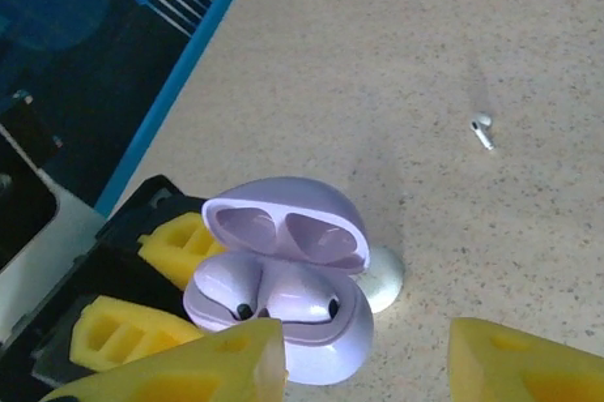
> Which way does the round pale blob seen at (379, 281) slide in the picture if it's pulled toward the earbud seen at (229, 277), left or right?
Left
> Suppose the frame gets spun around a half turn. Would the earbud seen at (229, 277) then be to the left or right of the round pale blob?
Right
